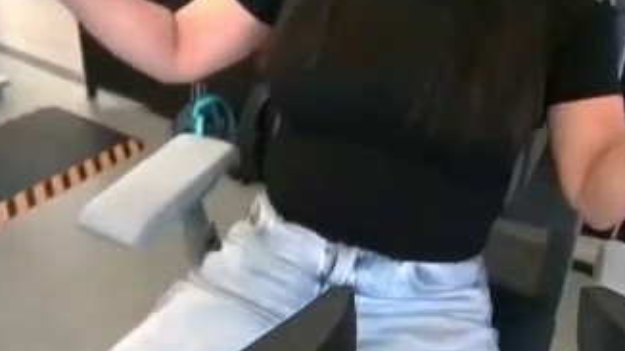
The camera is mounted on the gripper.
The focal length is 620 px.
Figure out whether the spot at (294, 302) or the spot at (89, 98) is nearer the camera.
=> the spot at (294, 302)
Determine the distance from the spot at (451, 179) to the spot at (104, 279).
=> 1.36 meters
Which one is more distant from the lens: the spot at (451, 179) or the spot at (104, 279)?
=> the spot at (104, 279)
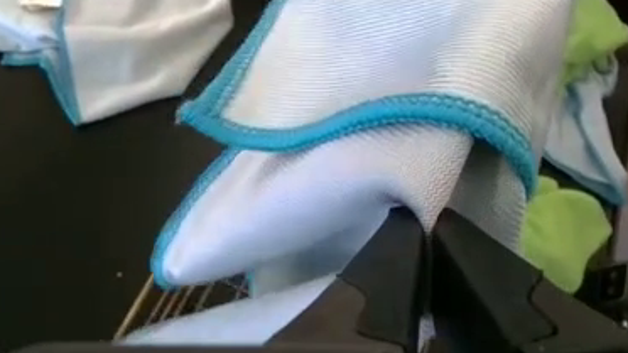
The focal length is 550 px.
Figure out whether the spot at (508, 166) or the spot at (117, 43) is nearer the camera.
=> the spot at (508, 166)
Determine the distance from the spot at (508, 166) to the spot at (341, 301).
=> 0.06 meters
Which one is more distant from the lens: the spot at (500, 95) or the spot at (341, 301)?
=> the spot at (500, 95)
